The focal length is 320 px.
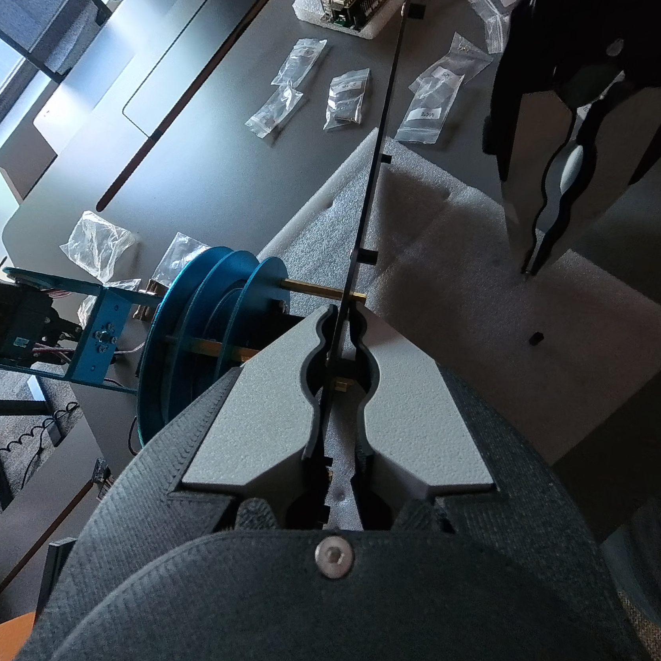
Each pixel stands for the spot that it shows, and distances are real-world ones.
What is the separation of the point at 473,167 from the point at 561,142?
0.097m

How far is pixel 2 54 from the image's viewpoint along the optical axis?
2.324 meters

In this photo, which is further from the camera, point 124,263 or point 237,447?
point 124,263

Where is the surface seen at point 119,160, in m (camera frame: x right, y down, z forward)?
(-0.281, -0.228, 0.445)

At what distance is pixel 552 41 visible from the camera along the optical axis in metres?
0.139

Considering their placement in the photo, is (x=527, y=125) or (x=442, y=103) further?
(x=442, y=103)

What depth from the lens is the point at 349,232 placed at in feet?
0.918

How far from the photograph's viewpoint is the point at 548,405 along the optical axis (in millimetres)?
195

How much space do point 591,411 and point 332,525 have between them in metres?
0.187

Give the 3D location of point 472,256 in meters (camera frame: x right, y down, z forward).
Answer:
(0.107, -0.055, 0.234)

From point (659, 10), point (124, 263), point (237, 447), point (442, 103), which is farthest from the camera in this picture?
point (124, 263)

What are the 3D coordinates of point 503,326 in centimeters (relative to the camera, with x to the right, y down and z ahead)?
(12.0, -0.2, 21.5)

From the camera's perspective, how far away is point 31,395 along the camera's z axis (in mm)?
2078

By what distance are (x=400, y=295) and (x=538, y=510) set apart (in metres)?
0.201

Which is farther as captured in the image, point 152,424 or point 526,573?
point 152,424

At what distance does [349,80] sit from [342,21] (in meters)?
0.057

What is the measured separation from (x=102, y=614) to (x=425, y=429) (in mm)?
64

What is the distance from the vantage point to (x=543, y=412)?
0.639 feet

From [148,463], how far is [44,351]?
0.618 feet

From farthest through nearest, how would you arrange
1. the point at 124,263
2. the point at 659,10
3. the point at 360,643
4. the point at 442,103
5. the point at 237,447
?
the point at 124,263
the point at 442,103
the point at 659,10
the point at 237,447
the point at 360,643

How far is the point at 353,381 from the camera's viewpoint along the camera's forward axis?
243 mm

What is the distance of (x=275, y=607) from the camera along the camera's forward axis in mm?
45

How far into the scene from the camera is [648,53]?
0.432 ft
